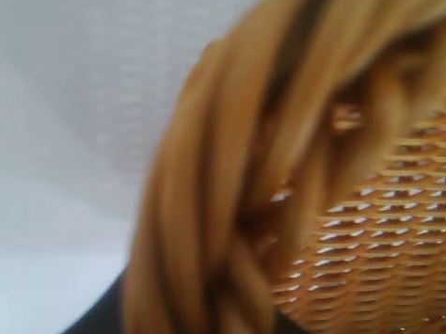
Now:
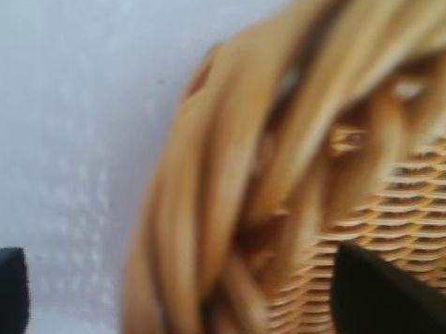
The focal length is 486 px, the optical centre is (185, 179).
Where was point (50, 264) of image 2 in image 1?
[106, 189]
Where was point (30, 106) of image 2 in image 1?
[145, 72]
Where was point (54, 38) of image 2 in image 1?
[178, 34]
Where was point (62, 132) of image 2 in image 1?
[156, 96]
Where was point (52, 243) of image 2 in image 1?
[115, 173]
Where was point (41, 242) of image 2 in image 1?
[109, 169]
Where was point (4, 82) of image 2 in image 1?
[138, 50]
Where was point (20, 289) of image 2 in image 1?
on the gripper
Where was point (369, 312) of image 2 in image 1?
on the gripper
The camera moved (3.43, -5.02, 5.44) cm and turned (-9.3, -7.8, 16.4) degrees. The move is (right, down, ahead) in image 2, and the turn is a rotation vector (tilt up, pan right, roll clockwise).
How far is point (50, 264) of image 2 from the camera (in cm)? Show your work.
Same point in image 1: (106, 189)
Lens distortion: small
Corrected for the turn = (106, 189) rotated by (9.3, 7.8, -16.4) degrees = (167, 123)
Shift in y = 123 − 264 = -141 px
Pixels from centre = 123 − 179 = -56 px
Depth = (focal length × move down − pixels from centre × move ahead) / shift = (486 × (-5.02) − (-56) × 5.44) / (-141) = (-2439.72 − (-304.64)) / (-141) = -2135.08 / (-141) = 15.1 cm
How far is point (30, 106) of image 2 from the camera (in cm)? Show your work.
Same point in image 1: (145, 72)
Lens distortion: small
Corrected for the turn = (145, 72) rotated by (9.3, 7.8, -16.4) degrees = (169, -5)
Shift in x = 169 − 30 = 139 px
Pixels from centre = 169 − 185 = -16 px
Depth = (focal length × move right − pixels from centre × move ahead) / shift = (486 × 3.43 − (-16) × 5.44) / 139 = (1666.98 − (-87.04)) / 139 = 1754.02 / 139 = 12.6 cm
